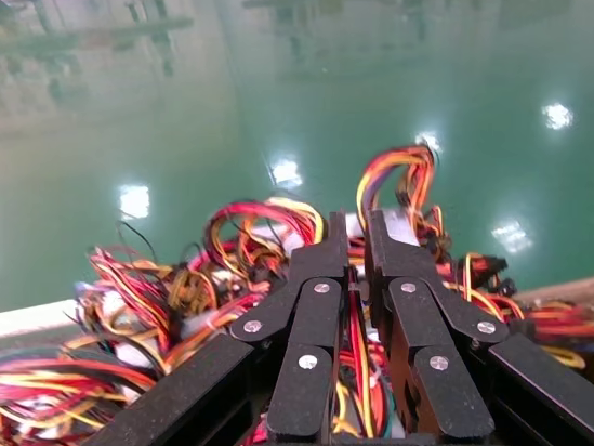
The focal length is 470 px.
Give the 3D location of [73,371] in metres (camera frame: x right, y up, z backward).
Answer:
(-0.132, -0.088, -0.286)

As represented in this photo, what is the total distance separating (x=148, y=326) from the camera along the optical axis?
0.417 m

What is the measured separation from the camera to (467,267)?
0.343 metres

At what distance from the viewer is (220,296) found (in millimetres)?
421

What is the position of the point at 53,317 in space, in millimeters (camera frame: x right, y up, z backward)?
(-267, -105, -537)

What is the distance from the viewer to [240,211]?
0.415 m

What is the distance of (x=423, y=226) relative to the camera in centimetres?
50.1

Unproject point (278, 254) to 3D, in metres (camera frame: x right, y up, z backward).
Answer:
(-0.016, -0.029, -0.424)

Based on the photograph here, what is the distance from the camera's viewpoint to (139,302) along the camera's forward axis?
0.382 m

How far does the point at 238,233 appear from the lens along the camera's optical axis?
0.450m

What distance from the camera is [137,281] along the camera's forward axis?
0.393 metres

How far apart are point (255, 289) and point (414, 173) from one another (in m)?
0.239

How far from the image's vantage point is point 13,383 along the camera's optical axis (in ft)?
0.945
